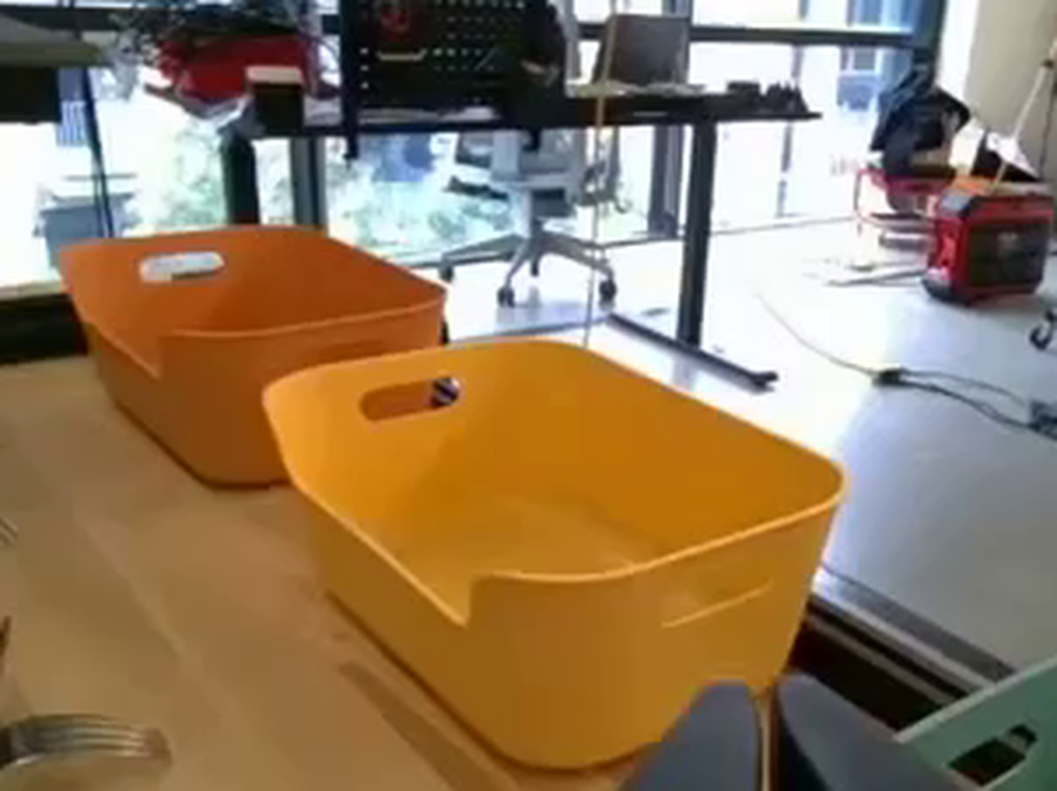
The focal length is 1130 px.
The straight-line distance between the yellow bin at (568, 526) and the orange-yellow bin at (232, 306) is 31 centimetres.
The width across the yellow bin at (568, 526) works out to 21 centimetres.
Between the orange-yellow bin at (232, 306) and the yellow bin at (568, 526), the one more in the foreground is the yellow bin.
